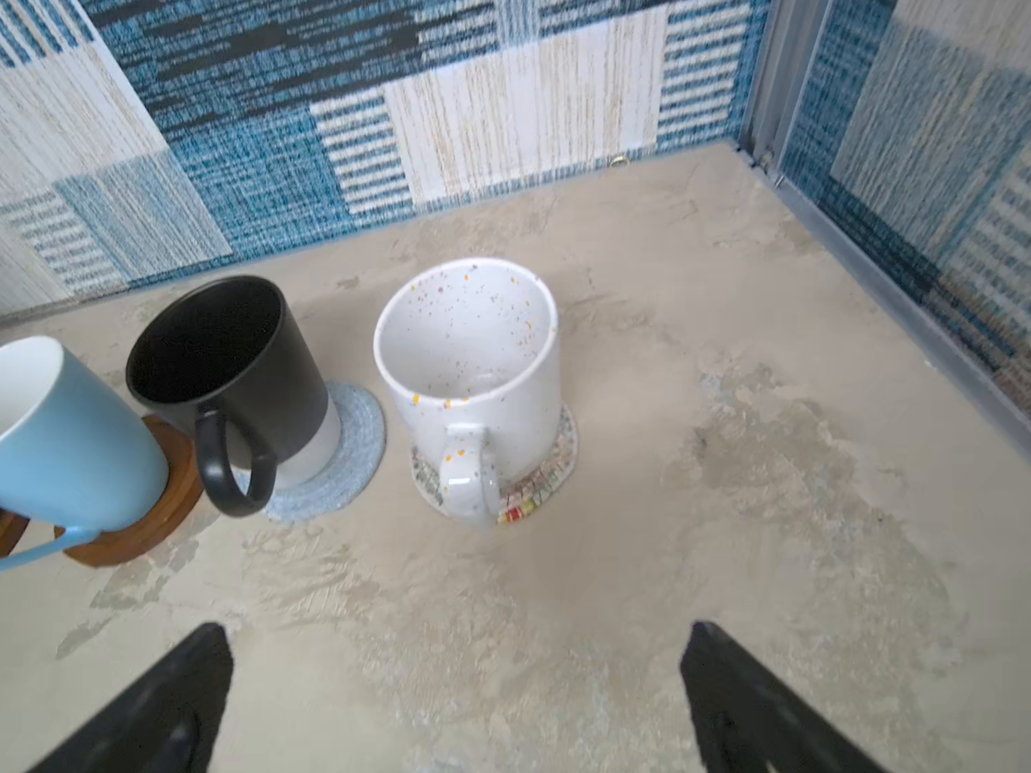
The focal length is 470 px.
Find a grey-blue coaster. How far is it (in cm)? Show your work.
Pixel: (329, 491)
Endpoints: (304, 520), (369, 392)
Size in the image = √((369 − 304)² + (520 − 392)²) = 144 px
Actual size ≈ 9.3 cm
Depth = focal length × actual size / size in the image = 470 × 9.3 / 144 = 30.4 cm
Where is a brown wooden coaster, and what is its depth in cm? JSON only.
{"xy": [116, 546], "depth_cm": 30.4}
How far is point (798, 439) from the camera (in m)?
0.263
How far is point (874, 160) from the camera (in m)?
0.360
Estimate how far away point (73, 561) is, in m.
0.316
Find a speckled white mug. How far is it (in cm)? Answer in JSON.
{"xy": [467, 327], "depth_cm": 27.7}
